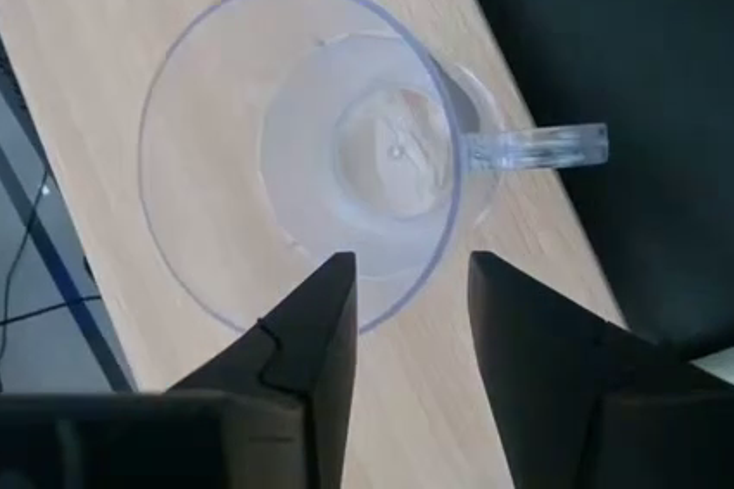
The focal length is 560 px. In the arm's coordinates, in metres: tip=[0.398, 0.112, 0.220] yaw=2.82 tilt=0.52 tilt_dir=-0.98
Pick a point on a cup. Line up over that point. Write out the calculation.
Cup: at (330, 146)
Where the gripper would land: (494, 234)
Offset right in the image ≈ -0.057 m
Offset up in the image ≈ 0.028 m
Image right, in the arm's axes = (cos(yaw), sin(yaw)) = (cos(2.82), sin(2.82)) = (-0.949, 0.316)
Image up, in the arm's axes = (-sin(yaw), cos(yaw)) = (-0.316, -0.949)
Move = offset right × image right + offset up × image up = -0.057 × (-0.949, 0.316) + 0.028 × (-0.316, -0.949) = (0.045, -0.045) m
Target = tip + move = (0.398, 0.112) + (0.045, -0.045) = (0.443, 0.067) m
Distance to move = √(0.045² + (-0.045)²) = 0.064 m
Lined up to begin with (within 0.02 m)? 0.064 ≥ 0.02, so no
